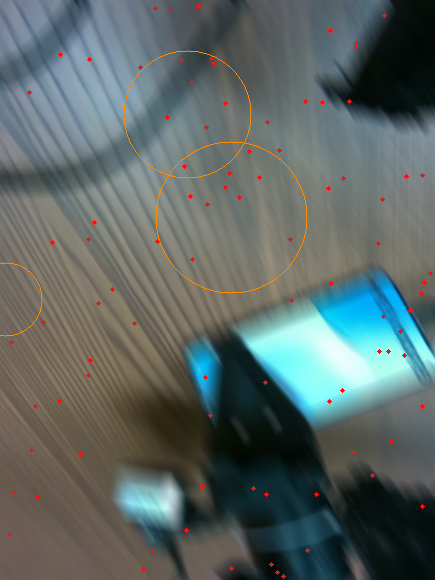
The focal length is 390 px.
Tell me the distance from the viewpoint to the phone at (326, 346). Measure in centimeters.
27.7
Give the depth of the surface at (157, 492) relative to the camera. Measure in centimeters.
23.8
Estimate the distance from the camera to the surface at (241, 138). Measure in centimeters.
22.9
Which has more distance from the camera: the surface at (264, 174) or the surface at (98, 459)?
surface at (98, 459)
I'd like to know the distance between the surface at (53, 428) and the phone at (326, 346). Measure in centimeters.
22.8
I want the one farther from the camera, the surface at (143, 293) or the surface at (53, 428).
surface at (53, 428)
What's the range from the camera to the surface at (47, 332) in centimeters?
27.4
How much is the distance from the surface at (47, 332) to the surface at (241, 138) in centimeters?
18.4
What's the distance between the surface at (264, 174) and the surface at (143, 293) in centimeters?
11.1
